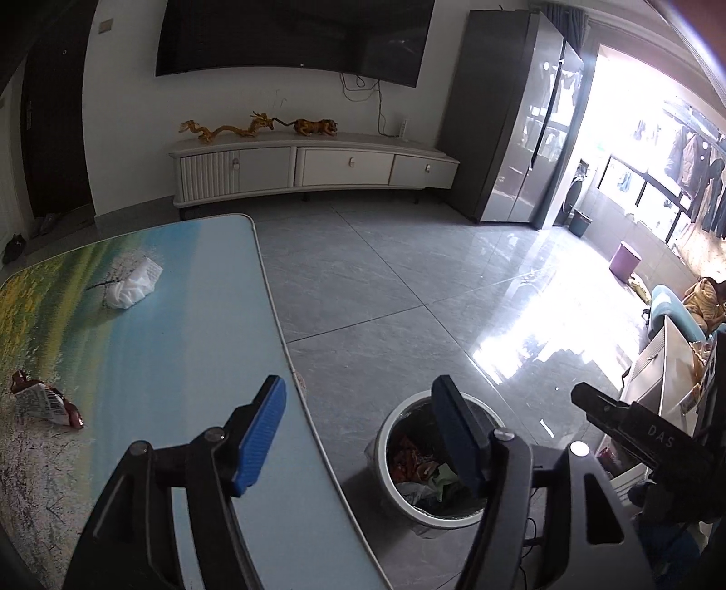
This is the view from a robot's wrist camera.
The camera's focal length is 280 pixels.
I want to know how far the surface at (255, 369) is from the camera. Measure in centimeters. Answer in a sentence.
Its depth is about 22.2 cm.
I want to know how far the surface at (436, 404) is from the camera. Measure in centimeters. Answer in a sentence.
Its depth is about 10.3 cm.
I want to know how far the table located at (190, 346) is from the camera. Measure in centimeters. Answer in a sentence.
Its depth is about 22.3 cm.
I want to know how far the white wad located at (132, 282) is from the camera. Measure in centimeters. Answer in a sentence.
Its depth is about 22.6 cm.
